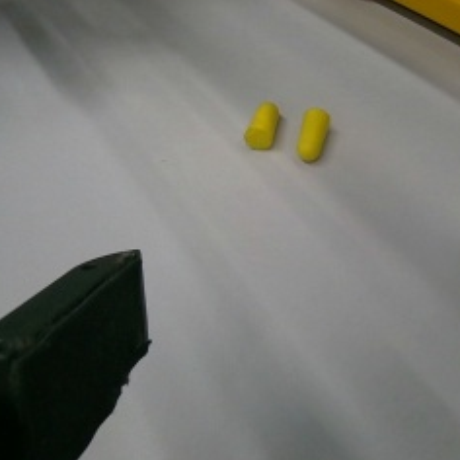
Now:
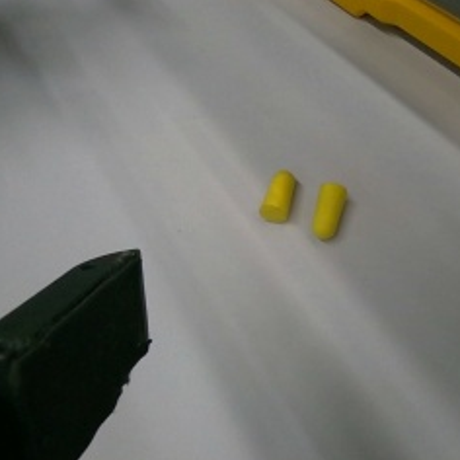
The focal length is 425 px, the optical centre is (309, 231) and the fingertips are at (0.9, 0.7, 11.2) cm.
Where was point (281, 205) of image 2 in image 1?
[266, 129]
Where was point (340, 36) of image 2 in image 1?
[320, 2]
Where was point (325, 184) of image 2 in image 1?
[308, 110]
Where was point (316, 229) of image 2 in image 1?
[301, 150]
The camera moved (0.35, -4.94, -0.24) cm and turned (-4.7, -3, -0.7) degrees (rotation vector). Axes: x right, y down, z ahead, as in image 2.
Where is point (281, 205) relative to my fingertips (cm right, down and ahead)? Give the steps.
Match in image 1: (266, 129)
Lens distortion: small
Corrected for the turn = (266, 129) rotated by (4.7, 3, 0.7) degrees = (289, 91)
Parallax in y = 91 - 205 = -114 px
Pixels from centre = 91 - 231 = -140 px
Depth = (focal length × move down - pixels from centre × move ahead) / parallax = (425 × (-4.94) - (-140) × (-0.24)) / (-114) = (-2099.5 - 33.6) / (-114) = -2133.1 / (-114) = 18.7 cm
Right of the camera = (x - centre x) × depth / focal length = (281 - 309) × 18.7 / 425 = -1.2 cm
Down from the camera = (y - centre y) × depth / focal length = (205 - 231) × 18.7 / 425 = -1.1 cm
Offset = (right, down, depth) - fingertips = (-1.2, -1.1, 18.7) - (0.9, 0.7, 11.2) = (-2.1, -1.8, 7.5) cm
Would closing now pinch that exact spot? no
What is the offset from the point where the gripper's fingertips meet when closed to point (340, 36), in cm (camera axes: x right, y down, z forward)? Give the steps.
Match in image 1: (320, 2)
Lens distortion: small
Corrected for the turn = (320, 2) rotated by (4.7, 3, 0.7) degrees = (347, -46)
Parallax in y = -46 - 36 = -82 px
Pixels from centre = -46 - 231 = -277 px
Depth = (focal length × move down - pixels from centre × move ahead) / parallax = (425 × (-4.94) - (-277) × (-0.24)) / (-82) = (-2099.5 - 66.48) / (-82) = -2165.98 / (-82) = 26.4 cm
Right of the camera = (x - centre x) × depth / focal length = (340 - 309) × 26.4 / 425 = 1.9 cm
Down from the camera = (y - centre y) × depth / focal length = (36 - 231) × 26.4 / 425 = -12.1 cm
Offset = (right, down, depth) - fingertips = (1.9, -12.1, 26.4) - (0.9, 0.7, 11.2) = (1.0, -12.8, 15.2) cm
Would closing now pinch that exact spot? no
